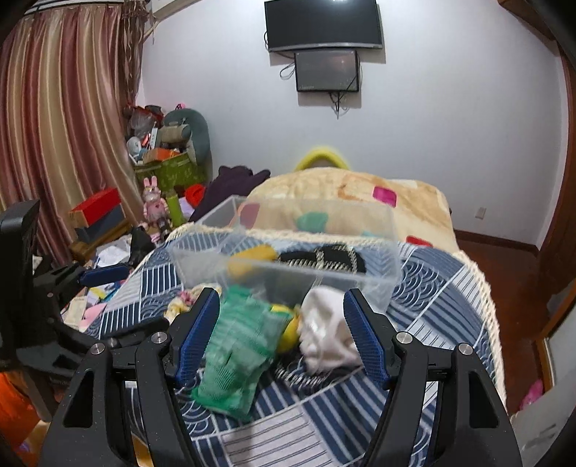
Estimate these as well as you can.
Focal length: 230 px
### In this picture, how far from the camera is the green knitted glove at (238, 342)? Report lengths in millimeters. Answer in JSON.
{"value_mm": 154}

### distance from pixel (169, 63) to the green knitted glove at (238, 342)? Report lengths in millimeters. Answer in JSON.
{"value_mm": 2181}

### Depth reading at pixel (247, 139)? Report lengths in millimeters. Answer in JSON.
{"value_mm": 1572}

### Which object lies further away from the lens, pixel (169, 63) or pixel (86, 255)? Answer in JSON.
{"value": "pixel (169, 63)"}

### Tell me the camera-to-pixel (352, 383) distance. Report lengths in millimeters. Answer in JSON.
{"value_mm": 160}

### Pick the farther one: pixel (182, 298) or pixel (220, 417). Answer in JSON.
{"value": "pixel (182, 298)"}

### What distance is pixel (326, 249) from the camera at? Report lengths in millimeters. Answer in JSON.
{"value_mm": 265}

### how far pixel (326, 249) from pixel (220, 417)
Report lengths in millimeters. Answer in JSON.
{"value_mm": 213}

